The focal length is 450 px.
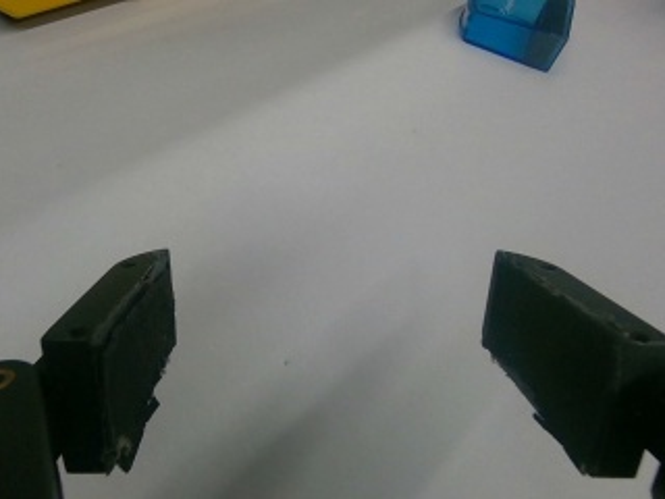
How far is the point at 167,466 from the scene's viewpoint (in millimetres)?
131

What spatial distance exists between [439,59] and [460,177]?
0.09m

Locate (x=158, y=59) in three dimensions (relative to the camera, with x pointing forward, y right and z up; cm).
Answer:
(23.1, -9.2, 10.1)

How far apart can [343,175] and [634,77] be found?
210 millimetres

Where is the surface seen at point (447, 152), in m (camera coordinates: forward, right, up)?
(0.227, 0.056, 0.047)

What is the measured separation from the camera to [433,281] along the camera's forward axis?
0.18 metres

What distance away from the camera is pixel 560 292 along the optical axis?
0.269ft

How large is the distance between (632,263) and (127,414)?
0.705 feet

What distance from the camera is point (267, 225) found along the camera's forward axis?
18.5 cm

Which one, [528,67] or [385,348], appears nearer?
[385,348]

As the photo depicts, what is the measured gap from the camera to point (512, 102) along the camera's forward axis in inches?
10.13

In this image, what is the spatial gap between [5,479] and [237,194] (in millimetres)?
155

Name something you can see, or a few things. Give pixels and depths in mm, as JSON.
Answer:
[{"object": "blue box", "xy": [518, 28], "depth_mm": 265}]

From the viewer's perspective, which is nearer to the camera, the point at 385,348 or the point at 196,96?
the point at 385,348

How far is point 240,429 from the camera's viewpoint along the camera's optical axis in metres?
0.14

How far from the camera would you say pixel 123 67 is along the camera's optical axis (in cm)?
22.2

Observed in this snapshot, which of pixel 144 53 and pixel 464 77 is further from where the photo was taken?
pixel 464 77

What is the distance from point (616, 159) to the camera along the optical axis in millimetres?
245
